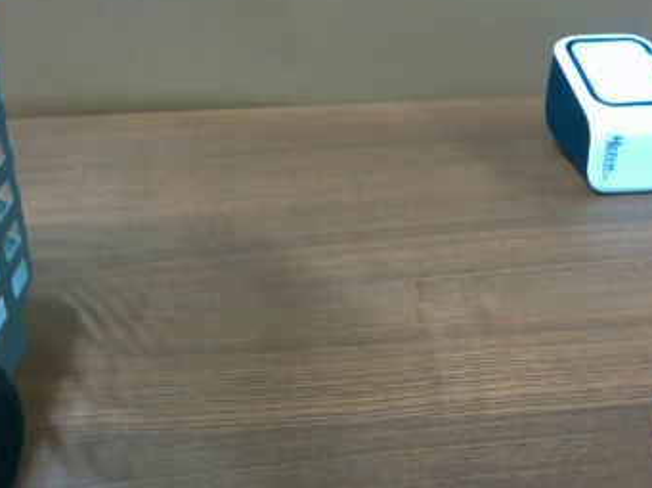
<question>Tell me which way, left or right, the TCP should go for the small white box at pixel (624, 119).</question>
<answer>right</answer>
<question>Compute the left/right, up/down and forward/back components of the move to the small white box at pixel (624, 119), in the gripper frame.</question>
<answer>20.1 centimetres to the right, 8.7 centimetres down, 35.3 centimetres forward</answer>
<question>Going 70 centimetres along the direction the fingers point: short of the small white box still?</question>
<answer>no</answer>
